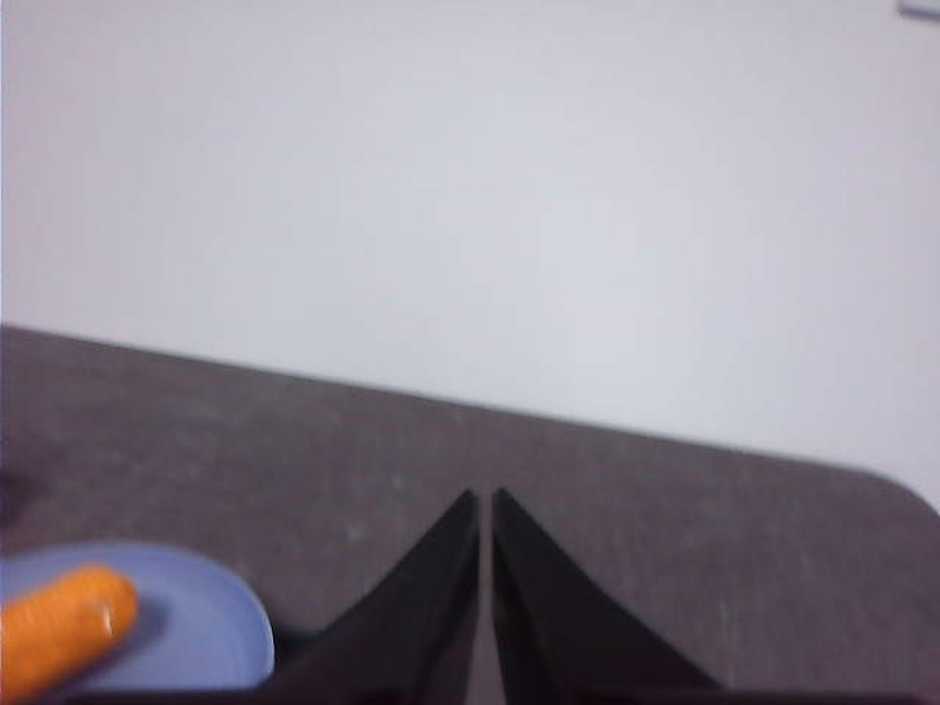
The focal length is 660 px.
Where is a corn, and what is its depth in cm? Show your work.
Position in the image: (59, 630)
Opposite edges: (37, 589), (82, 669)
Apparent size = sqrt((82 - 37)**2 + (669 - 589)**2) = 92 px
Actual size ~ 4.7 cm
Distance = focal length * actual size / apparent size = 660 * 4.7 / 92 = 33.7 cm
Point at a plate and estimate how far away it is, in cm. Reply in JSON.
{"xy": [207, 633], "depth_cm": 38.7}
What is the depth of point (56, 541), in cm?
45.6
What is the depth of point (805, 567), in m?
0.571
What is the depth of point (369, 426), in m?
0.687
